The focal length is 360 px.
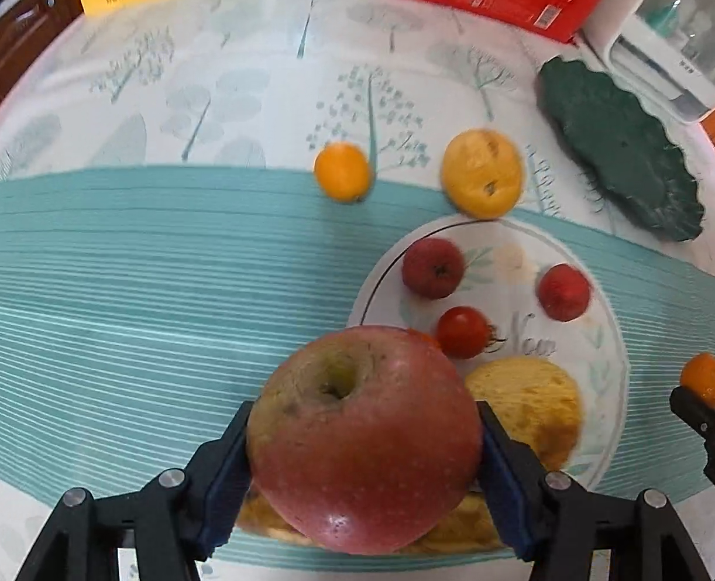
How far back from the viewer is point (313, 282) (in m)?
0.191

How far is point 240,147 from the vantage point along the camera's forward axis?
0.710ft

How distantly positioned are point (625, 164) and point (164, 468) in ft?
1.441

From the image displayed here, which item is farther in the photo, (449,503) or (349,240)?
(349,240)

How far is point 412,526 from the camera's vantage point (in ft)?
0.249

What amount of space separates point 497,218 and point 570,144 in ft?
0.461

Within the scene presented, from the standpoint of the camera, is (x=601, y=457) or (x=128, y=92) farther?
(x=128, y=92)

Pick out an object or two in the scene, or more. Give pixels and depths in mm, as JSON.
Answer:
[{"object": "table", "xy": [69, 282], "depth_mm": 170}, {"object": "green plate", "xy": [619, 154], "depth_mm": 272}, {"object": "large red apple", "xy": [362, 440], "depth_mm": 76}]

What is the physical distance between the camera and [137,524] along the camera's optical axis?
5.3 cm

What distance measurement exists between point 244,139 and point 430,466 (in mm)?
223

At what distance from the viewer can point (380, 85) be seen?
0.255 m

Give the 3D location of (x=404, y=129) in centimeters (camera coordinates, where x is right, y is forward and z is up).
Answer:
(3.3, 23.9, 11.6)

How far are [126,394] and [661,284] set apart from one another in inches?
15.79

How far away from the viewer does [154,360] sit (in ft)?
0.540

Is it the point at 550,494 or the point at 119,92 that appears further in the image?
the point at 119,92

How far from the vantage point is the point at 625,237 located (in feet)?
0.792

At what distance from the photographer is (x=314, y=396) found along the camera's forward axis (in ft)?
0.295

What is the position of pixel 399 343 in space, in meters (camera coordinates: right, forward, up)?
(0.011, 0.095, -0.014)
